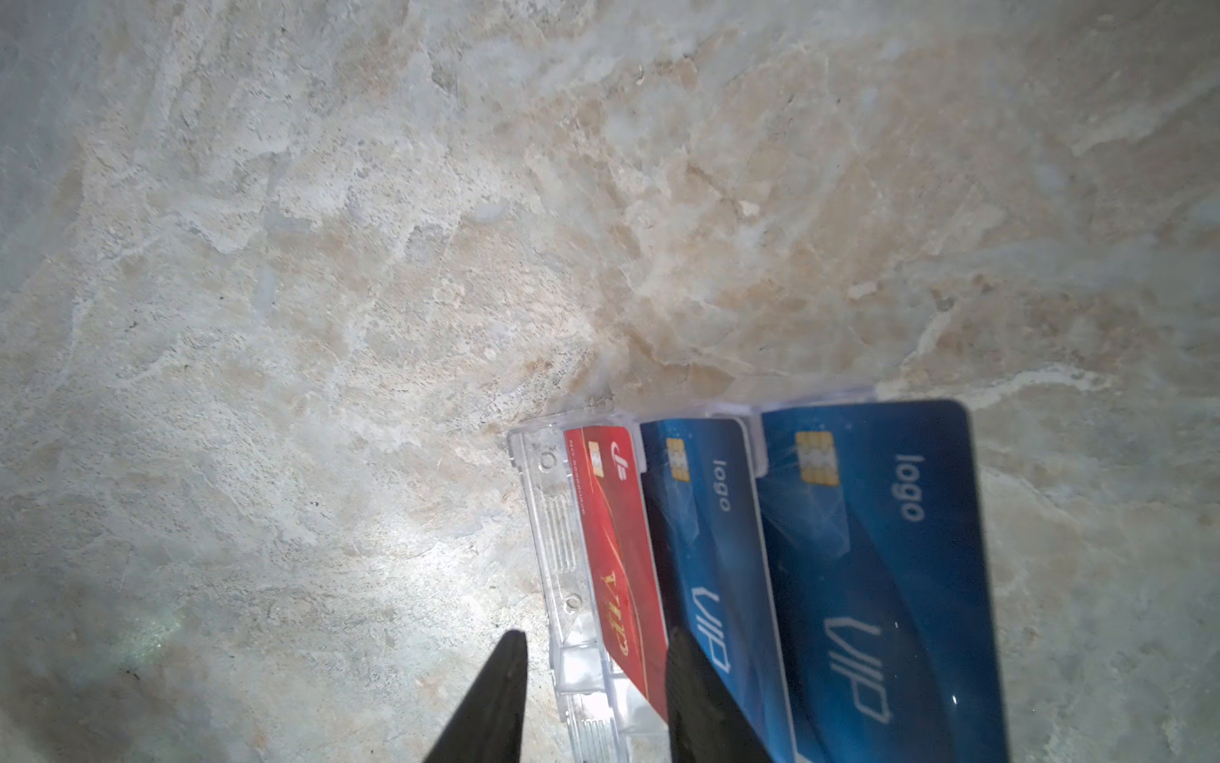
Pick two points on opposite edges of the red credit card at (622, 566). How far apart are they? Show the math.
Actual size ≈ 8.7 cm
Edges: (596, 426), (648, 701)
Apparent size = √((648 − 596)² + (701 − 426)²) = 280 px
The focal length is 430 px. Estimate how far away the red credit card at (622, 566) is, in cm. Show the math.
Depth = focal length × actual size / apparent size = 430 × 8.7 / 280 = 13.4 cm
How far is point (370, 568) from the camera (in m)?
0.21
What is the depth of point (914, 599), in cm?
8.1
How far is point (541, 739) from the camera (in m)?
0.20
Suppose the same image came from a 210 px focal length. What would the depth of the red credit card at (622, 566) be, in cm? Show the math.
Depth = focal length × actual size / apparent size = 210 × 8.7 / 280 = 6.5 cm
